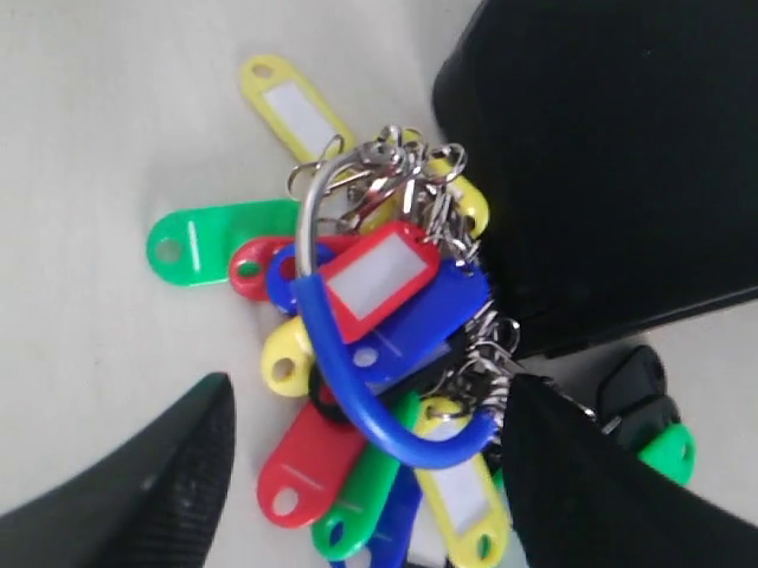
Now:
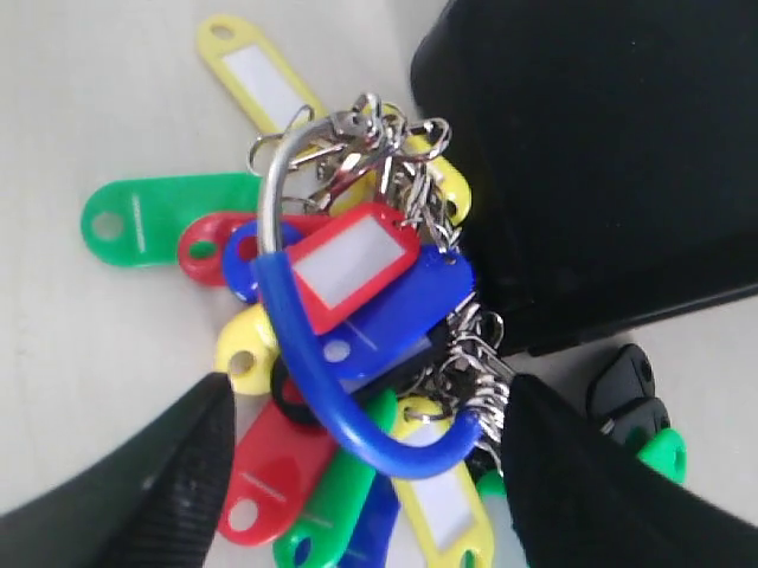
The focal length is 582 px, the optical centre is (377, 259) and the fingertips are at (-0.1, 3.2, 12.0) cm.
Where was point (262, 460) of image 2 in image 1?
[301, 454]
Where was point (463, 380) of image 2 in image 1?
[480, 381]
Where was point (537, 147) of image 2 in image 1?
[547, 165]
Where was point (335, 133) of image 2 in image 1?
[363, 162]
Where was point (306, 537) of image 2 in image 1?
[340, 521]
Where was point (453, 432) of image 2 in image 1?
[470, 428]
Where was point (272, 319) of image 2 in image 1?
[309, 330]
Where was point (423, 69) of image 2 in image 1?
[444, 91]
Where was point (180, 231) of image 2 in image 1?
[230, 254]
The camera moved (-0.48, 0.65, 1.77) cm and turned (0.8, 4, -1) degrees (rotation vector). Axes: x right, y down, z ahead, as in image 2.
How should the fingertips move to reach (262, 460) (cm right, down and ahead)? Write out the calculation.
Match in image 1: (301, 454)
Lens distortion: small
Without the rotation = (301, 454) rotated by (-0.8, -4, 1) degrees = (255, 464)
Shift in x = 255 − 262 = -7 px, too small to triangulate
Depth by eye ≈ 13.0 cm
Right of the camera = (x − centre x) × depth ÷ focal length = (262 − 377) × 13.0 ÷ 582 = -2.6 cm
Down from the camera = (y − centre y) × depth ÷ focal length = (460 − 259) × 13.0 ÷ 582 = 4.5 cm
From the fingertips = (right, down, depth) − fingertips = (-2.6, 4.5, 13.0) − (-0.1, 3.2, 12.0) = (-2.5, 1.3, 1.0) cm
Would the fingertips close on that exact spot? maybe
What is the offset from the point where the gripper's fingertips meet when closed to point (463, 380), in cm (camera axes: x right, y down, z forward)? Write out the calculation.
Match in image 1: (480, 381)
Lens distortion: small
Without the rotation = (480, 381) rotated by (-0.8, -4, 1) degrees = (437, 390)
Shift in x = 437 − 463 = -26 px
Pixels from centre = 437 − 377 = 60 px
Depth = (focal length × move right − pixels from centre × move ahead) ÷ shift = (582 × (-0.48) − 60 × 1.77) ÷ (-26) = (-279.36 − 106.2) ÷ (-26) = -385.56 ÷ (-26) = 14.8 cm
Right of the camera = (x − centre x) × depth ÷ focal length = (463 − 377) × 14.8 ÷ 582 = 2.2 cm
Down from the camera = (y − centre y) × depth ÷ focal length = (380 − 259) × 14.8 ÷ 582 = 3.1 cm
From the fingertips = (right, down, depth) − fingertips = (2.2, 3.1, 14.8) − (-0.1, 3.2, 12.0) = (2.3, -0.1, 2.8) cm
Would the fingertips close on that exact spot? no
